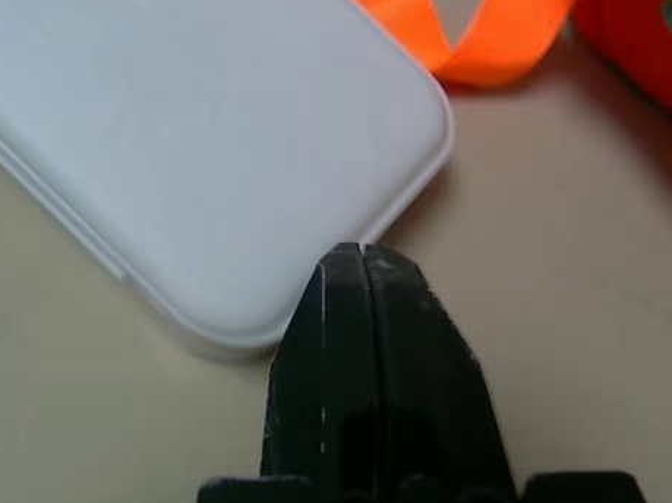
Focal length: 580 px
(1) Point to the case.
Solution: (147, 100)
